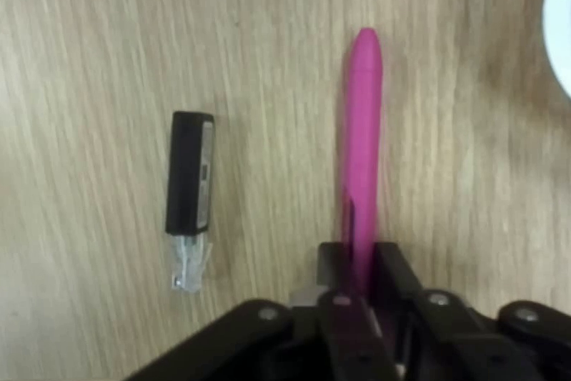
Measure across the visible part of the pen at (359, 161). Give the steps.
Real size: about 1.0 cm
Edge pixels: (343, 161), (378, 162)
Size in pixels = sqrt((378 - 343)^2 + (162 - 161)^2) = 35 px
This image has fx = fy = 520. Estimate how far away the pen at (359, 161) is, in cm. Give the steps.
Distance = focal length * real size / size in pixels = 520 * 1.0 / 35 = 14.9 cm
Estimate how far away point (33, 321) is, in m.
0.196
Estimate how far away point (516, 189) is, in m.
0.158
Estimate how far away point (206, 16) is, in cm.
16.6
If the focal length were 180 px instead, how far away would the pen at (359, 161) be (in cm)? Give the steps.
Distance = focal length * real size / size in pixels = 180 * 1.0 / 35 = 5.1 cm
